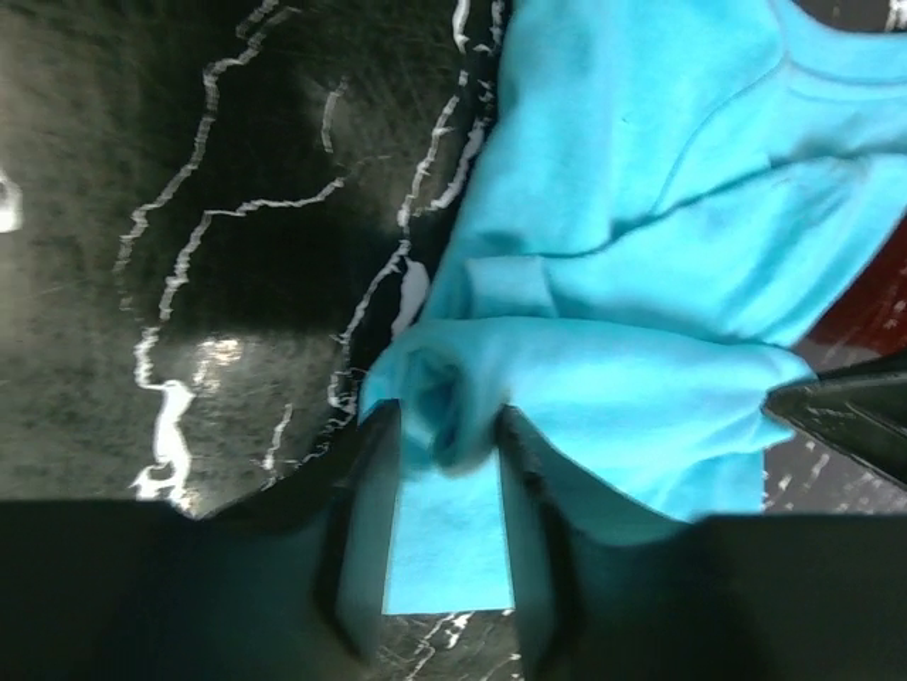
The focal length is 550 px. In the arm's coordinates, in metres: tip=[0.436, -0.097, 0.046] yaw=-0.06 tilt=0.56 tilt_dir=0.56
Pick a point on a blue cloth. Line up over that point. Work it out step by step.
Blue cloth: pixel (688, 180)
Spot straight below the gripper: (448, 417)
Gap right in the picture: about 0.098 m
Gap up in the picture: about 0.047 m
Picture right, in the arm's axes = (cos(yaw), sin(yaw)) = (cos(-0.06), sin(-0.06)) = (0.998, -0.060)
Picture up, in the arm's axes = (-sin(yaw), cos(yaw)) = (0.060, 0.998)
Move = gap right * picture right + gap up * picture up = 0.098 * (0.998, -0.060) + 0.047 * (0.060, 0.998) = (0.101, 0.041) m
Goal = tip + move = (0.436, -0.097) + (0.101, 0.041) = (0.537, -0.056) m
Length of the move = sqrt(0.101^2 + 0.041^2) = 0.109 m
Already lined up (within 0.02 m)? 0.109 >= 0.02, so no
